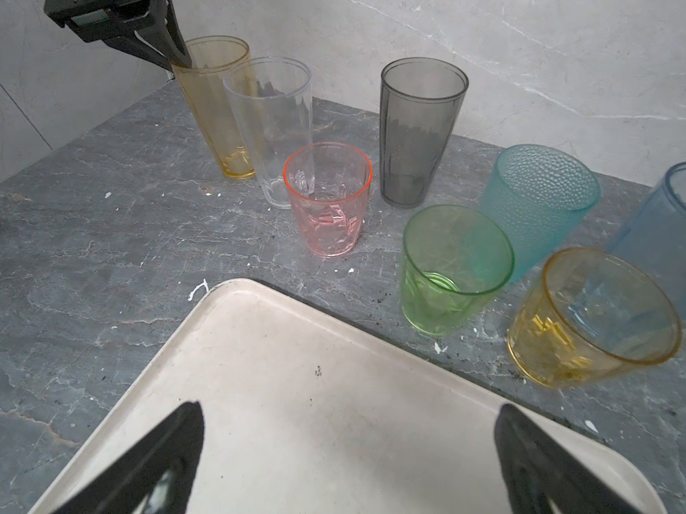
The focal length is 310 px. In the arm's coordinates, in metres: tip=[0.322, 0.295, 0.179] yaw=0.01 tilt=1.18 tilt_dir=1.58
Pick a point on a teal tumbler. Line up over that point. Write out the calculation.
Teal tumbler: pixel (526, 172)
Where the gripper would land: (348, 480)
Offset right in the picture: about 0.155 m
Offset up in the picture: about 0.201 m
Picture right, in the arm's axes = (cos(yaw), sin(yaw)) = (cos(0.01), sin(0.01)) = (1.000, 0.010)
Picture up, in the arm's axes = (-sin(yaw), cos(yaw)) = (-0.010, 1.000)
Move = offset right * picture right + offset up * picture up = 0.155 * (1.000, 0.010) + 0.201 * (-0.010, 1.000) = (0.153, 0.203) m
New position = tip + move = (0.322, 0.295) + (0.153, 0.203) = (0.475, 0.498) m
Length of the move = sqrt(0.153^2 + 0.203^2) = 0.254 m
Lined up to begin with (within 0.02 m)? 0.254 >= 0.02, so no
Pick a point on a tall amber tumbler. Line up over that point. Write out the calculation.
Tall amber tumbler: pixel (217, 51)
Where the gripper would land: (348, 480)
Offset right in the picture: about -0.157 m
Offset up in the picture: about 0.358 m
Picture right, in the arm's axes = (cos(yaw), sin(yaw)) = (cos(0.01), sin(0.01)) = (1.000, 0.010)
Picture up, in the arm's axes = (-sin(yaw), cos(yaw)) = (-0.010, 1.000)
Move = offset right * picture right + offset up * picture up = -0.157 * (1.000, 0.010) + 0.358 * (-0.010, 1.000) = (-0.161, 0.356) m
New position = tip + move = (0.322, 0.295) + (-0.161, 0.356) = (0.161, 0.651) m
Length of the move = sqrt((-0.161)^2 + 0.356^2) = 0.391 m
Lined up to begin with (within 0.02 m)? 0.391 >= 0.02, so no
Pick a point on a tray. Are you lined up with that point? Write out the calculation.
Tray: pixel (344, 426)
Where the gripper would land: (348, 480)
Offset right in the picture: about -0.004 m
Offset up in the picture: about 0.031 m
Picture right, in the arm's axes = (cos(yaw), sin(yaw)) = (cos(0.01), sin(0.01)) = (1.000, 0.010)
Picture up, in the arm's axes = (-sin(yaw), cos(yaw)) = (-0.010, 1.000)
Move = offset right * picture right + offset up * picture up = -0.004 * (1.000, 0.010) + 0.031 * (-0.010, 1.000) = (-0.004, 0.031) m
New position = tip + move = (0.322, 0.295) + (-0.004, 0.031) = (0.318, 0.326) m
Length of the move = sqrt((-0.004)^2 + 0.031^2) = 0.031 m
Lined up (within 0.02 m)? 0.031 >= 0.02, so no
